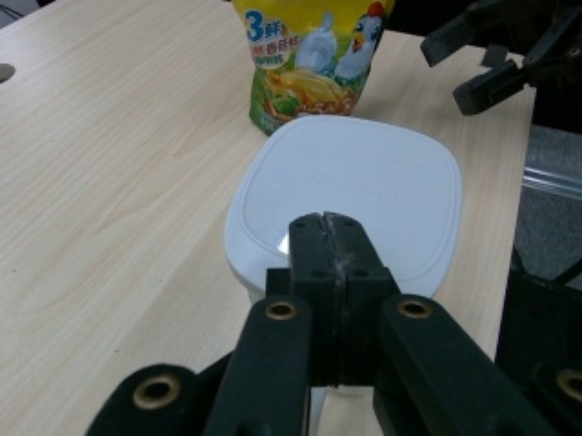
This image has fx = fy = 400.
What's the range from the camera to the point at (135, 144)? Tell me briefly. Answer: Somewhere near 0.331 metres.
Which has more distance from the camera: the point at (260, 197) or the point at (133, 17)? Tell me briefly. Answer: My answer is the point at (133, 17).
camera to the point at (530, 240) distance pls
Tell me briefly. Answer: 0.896 metres from the camera.
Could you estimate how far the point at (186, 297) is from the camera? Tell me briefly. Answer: Roughly 0.241 metres from the viewpoint.
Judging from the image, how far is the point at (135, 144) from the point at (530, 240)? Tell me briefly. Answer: They're about 0.889 metres apart.
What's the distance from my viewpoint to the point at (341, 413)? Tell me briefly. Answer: Somewhere near 0.198 metres.
